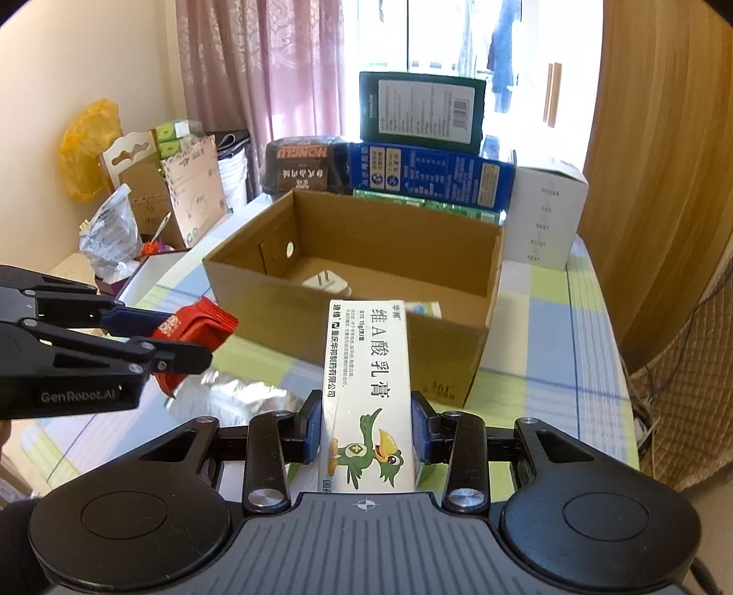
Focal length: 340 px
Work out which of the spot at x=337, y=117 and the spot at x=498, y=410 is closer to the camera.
The spot at x=498, y=410.
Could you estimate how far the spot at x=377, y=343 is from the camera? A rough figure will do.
14 centimetres.
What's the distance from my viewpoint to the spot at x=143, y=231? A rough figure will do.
111 centimetres.
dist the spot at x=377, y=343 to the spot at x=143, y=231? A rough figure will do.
135 centimetres.
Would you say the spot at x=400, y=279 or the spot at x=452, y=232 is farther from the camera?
The spot at x=400, y=279.
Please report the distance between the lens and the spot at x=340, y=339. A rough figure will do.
14 centimetres.
